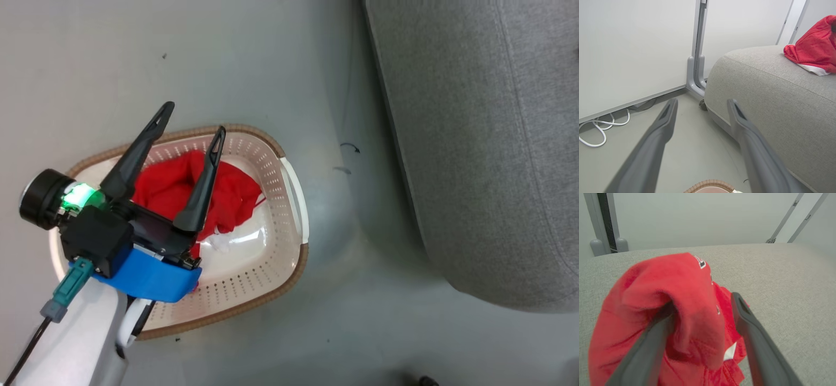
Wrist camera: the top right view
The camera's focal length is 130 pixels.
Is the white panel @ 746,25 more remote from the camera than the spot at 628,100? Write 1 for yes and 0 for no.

1

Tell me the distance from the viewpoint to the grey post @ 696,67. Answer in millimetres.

Approximately 757 mm.

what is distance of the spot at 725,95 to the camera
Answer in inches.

I'd estimate 17.7 in.

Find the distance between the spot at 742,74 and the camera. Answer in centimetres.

That's 39.4 cm.

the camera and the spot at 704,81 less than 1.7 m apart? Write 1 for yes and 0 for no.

1

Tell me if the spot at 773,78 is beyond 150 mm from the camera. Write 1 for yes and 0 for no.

1

